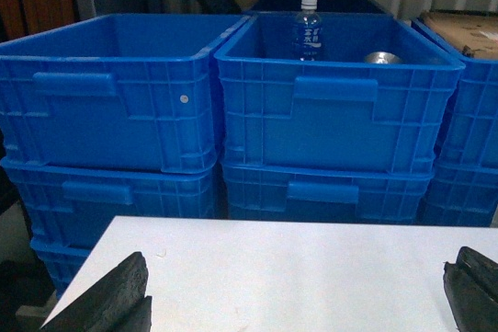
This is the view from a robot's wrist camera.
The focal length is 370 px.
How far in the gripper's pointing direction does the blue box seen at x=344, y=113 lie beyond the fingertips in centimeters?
about 39.0 cm
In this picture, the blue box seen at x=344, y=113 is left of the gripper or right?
right
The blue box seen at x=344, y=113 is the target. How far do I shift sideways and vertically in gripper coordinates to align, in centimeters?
9.4 cm right / 11.3 cm down
